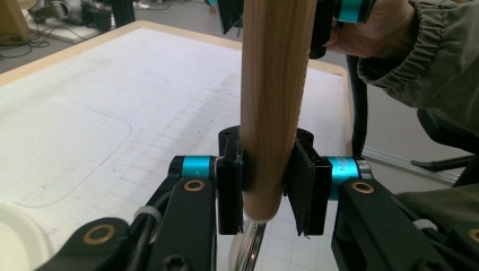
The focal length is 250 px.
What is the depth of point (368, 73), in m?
0.27
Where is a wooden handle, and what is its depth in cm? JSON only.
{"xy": [278, 19], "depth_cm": 6.5}
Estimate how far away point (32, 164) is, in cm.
26.2
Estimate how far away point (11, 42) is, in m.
1.75
